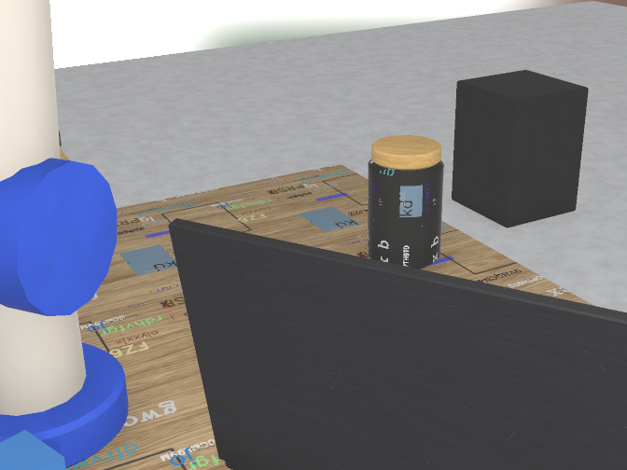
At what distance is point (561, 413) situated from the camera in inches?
17.68

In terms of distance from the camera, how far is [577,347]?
423 millimetres

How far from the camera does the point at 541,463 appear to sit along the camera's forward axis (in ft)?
1.55

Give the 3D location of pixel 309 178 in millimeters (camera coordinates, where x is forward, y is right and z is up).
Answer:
(1159, -5, 73)

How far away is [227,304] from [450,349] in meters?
0.14

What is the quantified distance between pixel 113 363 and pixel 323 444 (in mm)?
209

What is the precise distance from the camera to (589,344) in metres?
0.42

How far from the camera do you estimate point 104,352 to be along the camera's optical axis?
2.296ft

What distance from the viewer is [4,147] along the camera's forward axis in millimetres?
557

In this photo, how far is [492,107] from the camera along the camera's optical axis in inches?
103.98

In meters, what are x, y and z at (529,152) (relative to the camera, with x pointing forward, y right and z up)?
(2.635, 0.634, 0.242)

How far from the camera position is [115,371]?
0.68 meters

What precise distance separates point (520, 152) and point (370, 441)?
2192 mm

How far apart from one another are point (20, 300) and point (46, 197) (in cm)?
6.8

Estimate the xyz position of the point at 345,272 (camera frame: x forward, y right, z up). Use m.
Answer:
(0.470, 0.017, -0.020)

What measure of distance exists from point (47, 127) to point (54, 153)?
19 mm

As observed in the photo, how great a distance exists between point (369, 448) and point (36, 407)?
245 millimetres

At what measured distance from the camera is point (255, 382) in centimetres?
55.6
